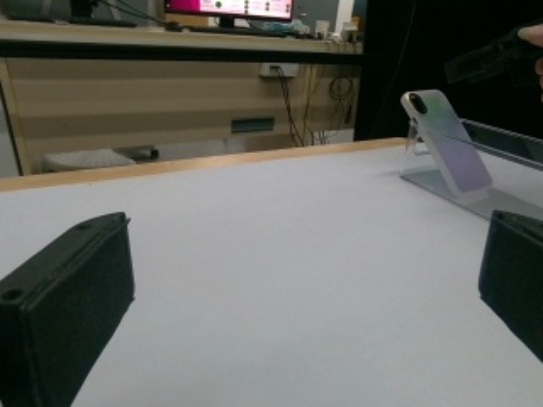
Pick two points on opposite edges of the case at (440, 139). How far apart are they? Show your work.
Real size ≈ 15.4 cm
Endpoints: (411, 91), (476, 199)
Apparent size = √((476 - 411)² + (199 - 91)²) = 126 px
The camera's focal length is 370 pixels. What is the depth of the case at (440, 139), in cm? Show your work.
Distance = focal length × real size / apparent size = 370 × 15.4 / 126 = 45.2 cm
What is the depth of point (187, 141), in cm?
151.3
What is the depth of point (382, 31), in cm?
142.3
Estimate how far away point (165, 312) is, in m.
0.231
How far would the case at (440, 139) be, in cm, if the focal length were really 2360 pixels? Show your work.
Distance = focal length × real size / apparent size = 2360 × 15.4 / 126 = 288.4 cm
